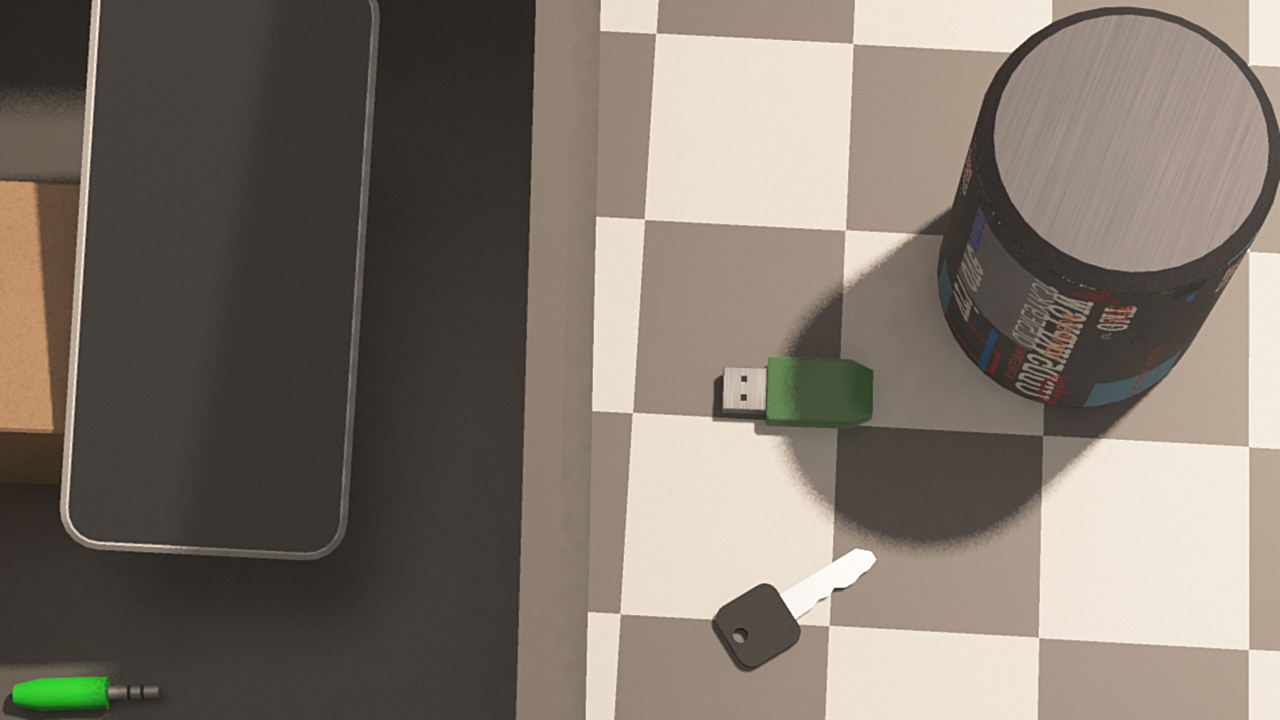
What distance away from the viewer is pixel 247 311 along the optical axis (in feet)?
2.430

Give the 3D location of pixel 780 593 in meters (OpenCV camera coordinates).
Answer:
(0.038, 0.063, 0.790)

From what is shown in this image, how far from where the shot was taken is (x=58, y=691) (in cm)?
77.2

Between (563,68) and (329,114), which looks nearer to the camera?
(563,68)

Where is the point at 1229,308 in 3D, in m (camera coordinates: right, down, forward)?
(0.162, -0.014, 0.812)

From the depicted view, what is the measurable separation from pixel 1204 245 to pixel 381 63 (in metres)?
0.251

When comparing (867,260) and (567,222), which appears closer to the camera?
(567,222)

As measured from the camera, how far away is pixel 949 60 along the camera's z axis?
0.834 m

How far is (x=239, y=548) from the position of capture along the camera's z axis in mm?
742

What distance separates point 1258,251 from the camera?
0.817 meters

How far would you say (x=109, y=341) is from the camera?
73.6 cm

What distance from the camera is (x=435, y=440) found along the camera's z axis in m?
0.800

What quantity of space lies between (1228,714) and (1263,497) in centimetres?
6.0

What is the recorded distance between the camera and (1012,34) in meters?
0.836

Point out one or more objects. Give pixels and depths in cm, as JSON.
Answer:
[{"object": "plug", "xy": [77, 693], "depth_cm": 77.2}, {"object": "key", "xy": [782, 611], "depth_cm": 78.6}]

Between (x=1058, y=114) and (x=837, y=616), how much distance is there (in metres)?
0.157

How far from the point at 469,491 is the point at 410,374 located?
0.121 feet

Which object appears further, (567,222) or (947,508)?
(947,508)
